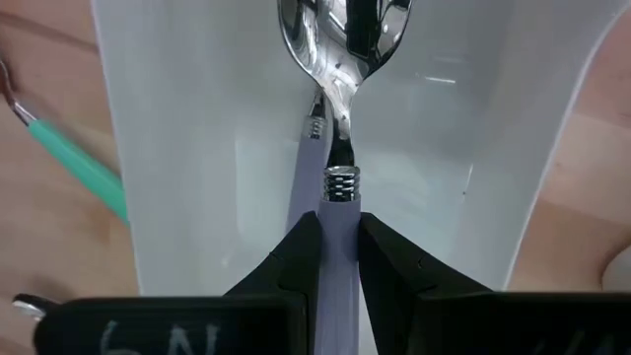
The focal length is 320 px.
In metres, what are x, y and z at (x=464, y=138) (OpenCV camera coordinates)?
(0.070, -0.017, 0.148)

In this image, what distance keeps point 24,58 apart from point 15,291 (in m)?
0.191

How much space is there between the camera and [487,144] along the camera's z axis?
0.146 metres

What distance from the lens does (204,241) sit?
201 millimetres

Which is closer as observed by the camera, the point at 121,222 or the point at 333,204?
the point at 333,204

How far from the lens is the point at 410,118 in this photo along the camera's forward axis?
5.93 inches

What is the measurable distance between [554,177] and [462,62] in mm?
73

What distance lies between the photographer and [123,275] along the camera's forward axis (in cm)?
22.7

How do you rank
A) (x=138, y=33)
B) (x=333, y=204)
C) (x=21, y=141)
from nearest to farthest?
(x=333, y=204), (x=138, y=33), (x=21, y=141)

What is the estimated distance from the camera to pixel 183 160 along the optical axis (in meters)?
0.186

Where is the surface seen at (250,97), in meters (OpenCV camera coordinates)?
(-0.032, -0.039, 0.162)

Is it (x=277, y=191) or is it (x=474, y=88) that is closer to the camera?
(x=474, y=88)

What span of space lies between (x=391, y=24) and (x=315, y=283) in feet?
0.255

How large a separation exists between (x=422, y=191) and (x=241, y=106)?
102 mm

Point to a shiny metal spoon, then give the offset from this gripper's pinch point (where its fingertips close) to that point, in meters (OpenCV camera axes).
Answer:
[341, 59], offset (-0.002, -0.053, -0.012)

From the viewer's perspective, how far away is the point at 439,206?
16.2cm

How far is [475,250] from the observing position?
0.540ft

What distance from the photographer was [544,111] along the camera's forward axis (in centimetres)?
14.3
